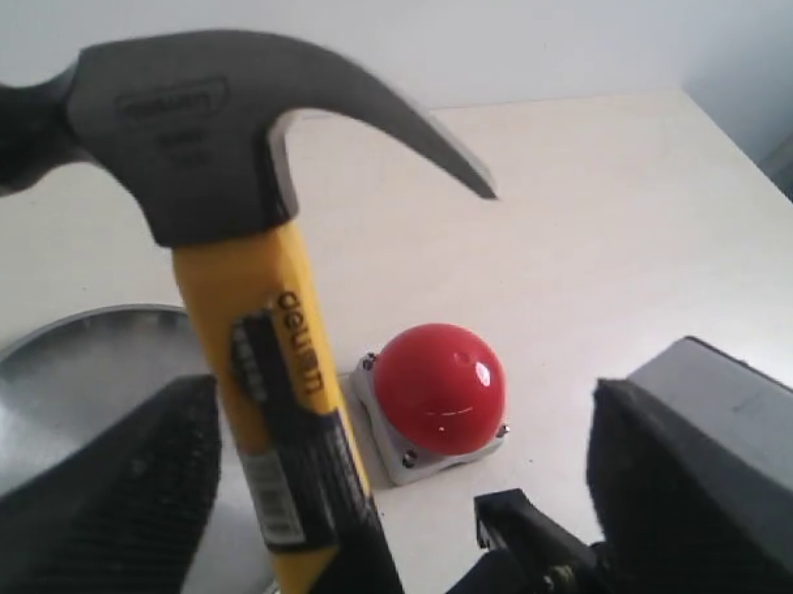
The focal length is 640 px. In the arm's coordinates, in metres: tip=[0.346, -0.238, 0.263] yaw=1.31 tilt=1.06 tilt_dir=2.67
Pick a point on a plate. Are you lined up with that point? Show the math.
Plate: at (79, 364)
Going straight down, the gripper lands at: (350, 488)
Error right in the image ≈ -0.101 m
Error up in the image ≈ 0.138 m
Image right, in the arm's axes = (cos(yaw), sin(yaw)) = (cos(1.31), sin(1.31)) = (0.258, 0.966)
Image up, in the arm's axes = (-sin(yaw), cos(yaw)) = (-0.966, 0.258)
Move = error right × image right + error up × image up = -0.101 × (0.258, 0.966) + 0.138 × (-0.966, 0.258) = (-0.159, -0.062) m
New position = tip + move = (0.346, -0.238) + (-0.159, -0.062) = (0.187, -0.300) m
Distance to move = √((-0.159)² + (-0.062)²) = 0.171 m
Lined up (within 0.02 m)? 0.171 ≥ 0.02, so no
